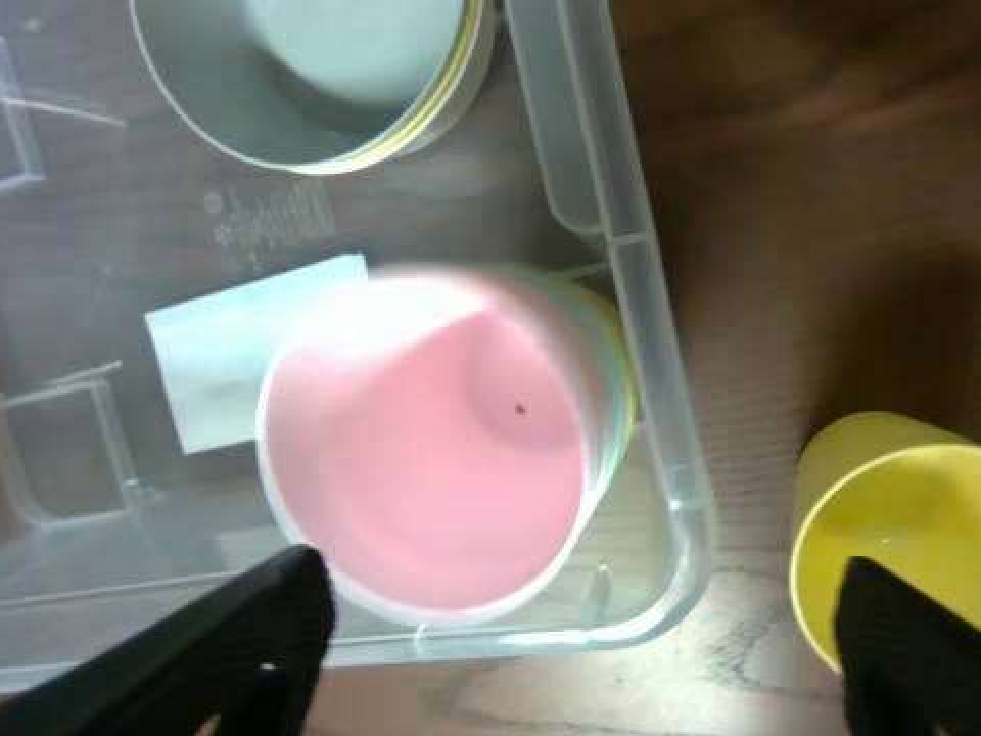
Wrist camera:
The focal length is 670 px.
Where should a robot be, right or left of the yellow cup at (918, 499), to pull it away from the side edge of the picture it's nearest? left
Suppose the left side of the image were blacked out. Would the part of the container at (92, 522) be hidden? yes
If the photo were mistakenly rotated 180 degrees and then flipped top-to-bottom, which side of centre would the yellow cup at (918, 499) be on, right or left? left
